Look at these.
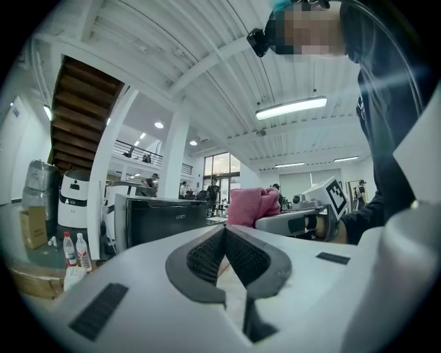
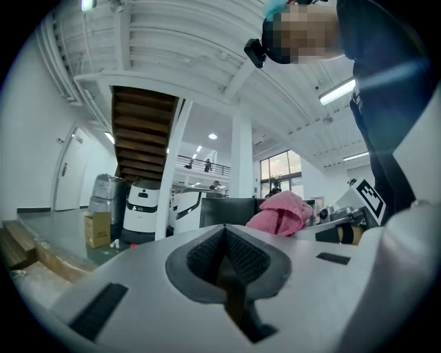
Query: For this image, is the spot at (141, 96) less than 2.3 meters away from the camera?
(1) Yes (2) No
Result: 1
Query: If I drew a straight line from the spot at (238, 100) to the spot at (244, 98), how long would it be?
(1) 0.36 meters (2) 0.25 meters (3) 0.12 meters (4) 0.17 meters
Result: 3
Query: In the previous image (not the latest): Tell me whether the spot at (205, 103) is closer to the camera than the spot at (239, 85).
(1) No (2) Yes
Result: 1
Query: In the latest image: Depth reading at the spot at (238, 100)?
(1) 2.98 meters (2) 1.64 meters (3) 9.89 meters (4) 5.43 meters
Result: 2
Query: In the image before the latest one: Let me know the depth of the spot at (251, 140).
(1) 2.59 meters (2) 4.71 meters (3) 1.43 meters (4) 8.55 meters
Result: 1
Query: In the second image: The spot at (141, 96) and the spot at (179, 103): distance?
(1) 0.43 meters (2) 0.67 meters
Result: 2
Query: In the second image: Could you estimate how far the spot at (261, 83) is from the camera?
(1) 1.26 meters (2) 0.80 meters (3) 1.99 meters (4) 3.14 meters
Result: 1
